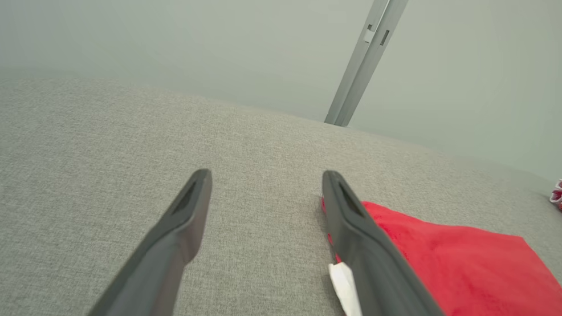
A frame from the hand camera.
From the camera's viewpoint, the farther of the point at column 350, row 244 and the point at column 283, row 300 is the point at column 283, row 300.
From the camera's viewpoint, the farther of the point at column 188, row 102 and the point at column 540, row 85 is the point at column 540, row 85.
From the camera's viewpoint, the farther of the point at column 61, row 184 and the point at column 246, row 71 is the point at column 246, row 71.
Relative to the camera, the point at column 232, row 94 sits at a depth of 28 inches.
